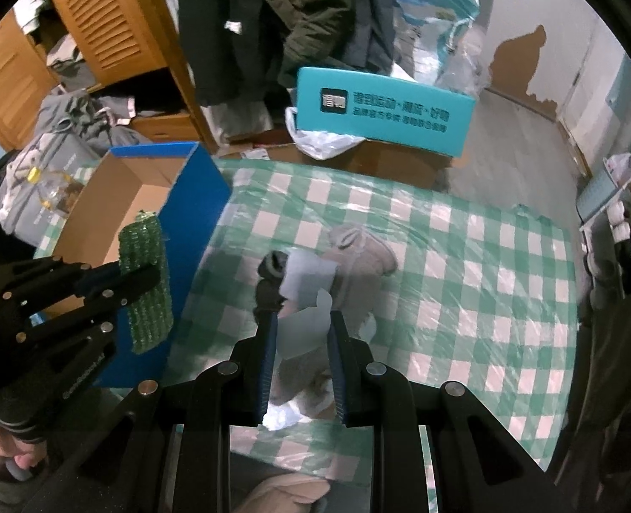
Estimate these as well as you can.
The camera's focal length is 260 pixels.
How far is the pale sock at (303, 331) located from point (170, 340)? 26.1 cm.
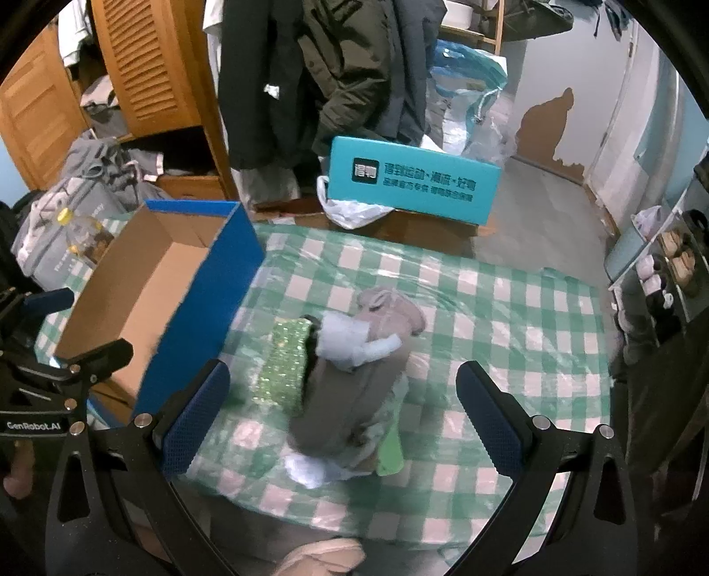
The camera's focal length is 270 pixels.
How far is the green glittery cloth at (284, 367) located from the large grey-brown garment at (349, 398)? 8.6 cm.
